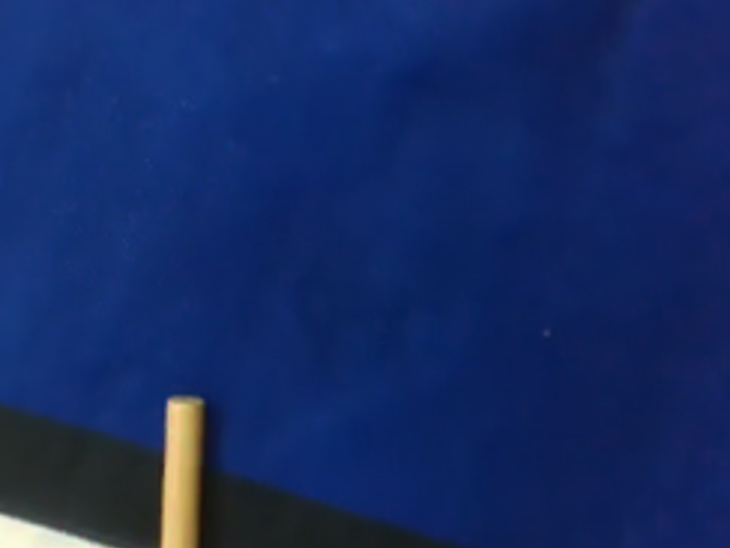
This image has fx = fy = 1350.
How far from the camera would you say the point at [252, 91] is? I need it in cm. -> I'd estimate 32.0 cm.
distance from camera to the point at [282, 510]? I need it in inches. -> The depth is 13.0 in.
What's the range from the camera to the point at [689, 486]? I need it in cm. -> I'd say 34.0 cm.
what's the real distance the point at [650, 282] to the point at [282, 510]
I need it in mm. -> approx 104 mm
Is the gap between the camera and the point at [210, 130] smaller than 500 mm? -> yep
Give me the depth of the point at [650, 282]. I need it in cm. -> The camera is 33.4 cm from the point at [650, 282].
